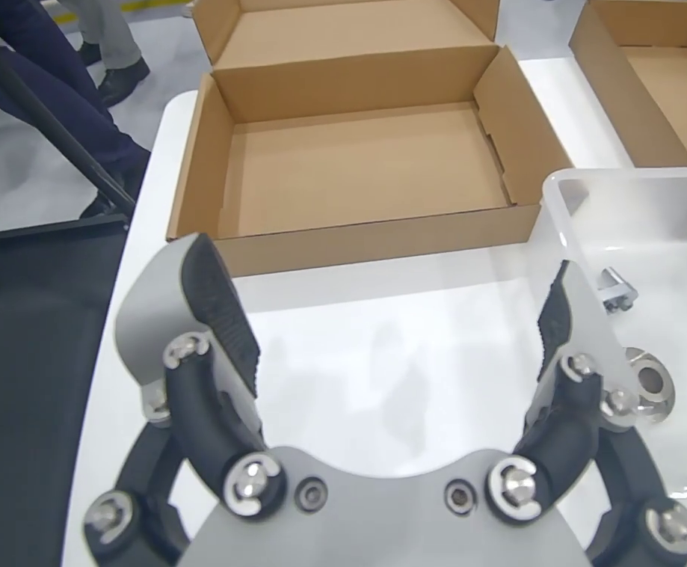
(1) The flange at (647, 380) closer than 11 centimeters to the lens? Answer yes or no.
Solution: No.
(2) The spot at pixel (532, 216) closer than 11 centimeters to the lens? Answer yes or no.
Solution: No.
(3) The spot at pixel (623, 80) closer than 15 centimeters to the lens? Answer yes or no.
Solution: No.
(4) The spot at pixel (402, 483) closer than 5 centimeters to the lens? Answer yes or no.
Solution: No.
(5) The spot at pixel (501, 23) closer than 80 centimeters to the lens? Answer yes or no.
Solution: No.
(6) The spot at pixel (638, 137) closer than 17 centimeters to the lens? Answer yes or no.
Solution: No.
